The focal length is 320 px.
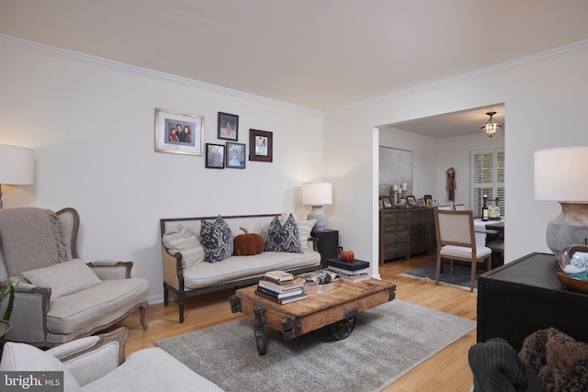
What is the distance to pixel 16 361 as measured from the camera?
922mm

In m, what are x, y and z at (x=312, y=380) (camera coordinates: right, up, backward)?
(0.12, -1.15, -2.01)

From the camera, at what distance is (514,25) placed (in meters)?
2.52

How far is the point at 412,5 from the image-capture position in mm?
2268

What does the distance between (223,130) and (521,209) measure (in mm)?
3416

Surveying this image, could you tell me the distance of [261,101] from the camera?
4.46 meters

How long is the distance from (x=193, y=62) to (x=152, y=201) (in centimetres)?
154

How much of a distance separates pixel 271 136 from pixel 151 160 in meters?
1.69

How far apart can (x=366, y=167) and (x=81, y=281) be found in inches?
141

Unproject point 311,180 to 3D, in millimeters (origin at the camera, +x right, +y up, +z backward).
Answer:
(284, 248, -5105)

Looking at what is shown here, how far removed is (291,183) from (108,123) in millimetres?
2501

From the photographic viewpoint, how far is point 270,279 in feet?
8.40

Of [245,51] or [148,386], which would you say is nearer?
[148,386]

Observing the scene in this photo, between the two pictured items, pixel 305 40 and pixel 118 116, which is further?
pixel 118 116

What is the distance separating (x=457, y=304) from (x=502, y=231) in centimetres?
230

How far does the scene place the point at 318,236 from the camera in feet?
14.7

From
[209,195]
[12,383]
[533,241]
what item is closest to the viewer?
[12,383]

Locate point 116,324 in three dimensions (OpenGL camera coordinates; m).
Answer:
(-1.65, -1.19, -2.98)

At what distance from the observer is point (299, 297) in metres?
2.45

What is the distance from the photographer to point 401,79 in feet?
12.2

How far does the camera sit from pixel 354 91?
418 cm

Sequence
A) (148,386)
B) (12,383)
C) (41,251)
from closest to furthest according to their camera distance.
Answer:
(12,383) < (148,386) < (41,251)

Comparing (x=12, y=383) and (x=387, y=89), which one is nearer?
(x=12, y=383)
